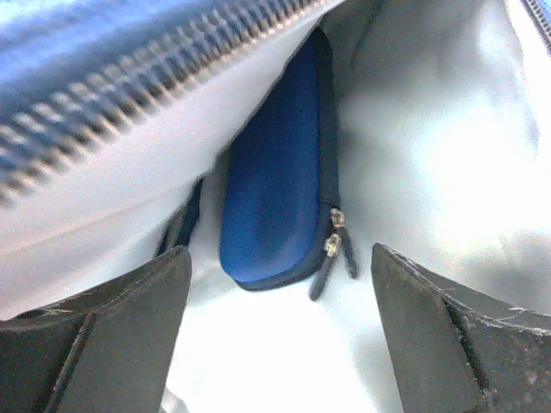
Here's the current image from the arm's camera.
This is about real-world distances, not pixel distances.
**Question:** Please determine how far apart the spot at (62, 341) and the spot at (18, 323) are.
**Answer:** 11mm

**Question:** Estimate depth: the spot at (62, 341).
**Answer:** 61mm

**Question:** Estimate the distance that separates the spot at (395, 279) and the spot at (84, 360).
**Answer:** 89mm

**Question:** What's the z-distance of the spot at (256, 180) from the camera?
**Answer:** 232mm

**Question:** Quick one: depth of the spot at (84, 360)?
**Answer:** 67mm

**Question:** What's the spatial distance between the spot at (484, 335) and the spot at (256, 180)?
**Answer:** 183mm

**Question:** Which one is more distant from the lens: the spot at (395, 279) or the spot at (18, 323)?
**Answer:** The spot at (395, 279)

